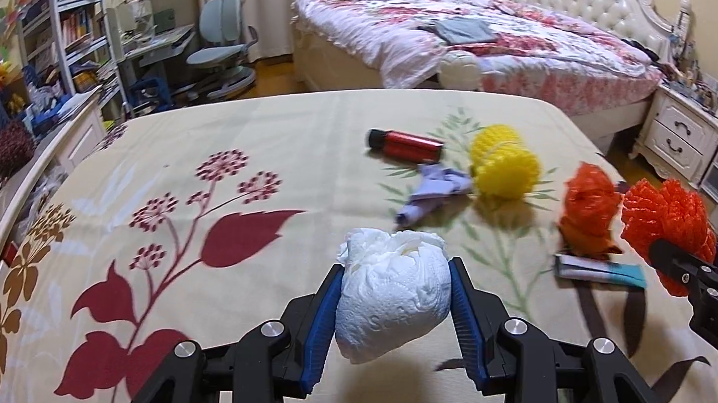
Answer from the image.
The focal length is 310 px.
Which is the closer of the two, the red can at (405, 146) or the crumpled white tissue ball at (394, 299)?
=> The crumpled white tissue ball sits closer.
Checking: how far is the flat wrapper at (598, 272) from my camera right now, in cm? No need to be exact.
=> Roughly 18 cm from the viewpoint.
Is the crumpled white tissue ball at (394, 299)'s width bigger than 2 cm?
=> yes
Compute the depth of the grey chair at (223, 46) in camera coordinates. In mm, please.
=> Somewhere near 1938 mm.
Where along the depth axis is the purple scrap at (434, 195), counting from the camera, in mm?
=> The camera is 216 mm from the purple scrap at (434, 195).
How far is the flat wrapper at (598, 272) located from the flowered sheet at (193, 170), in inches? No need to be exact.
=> Around 15 in.
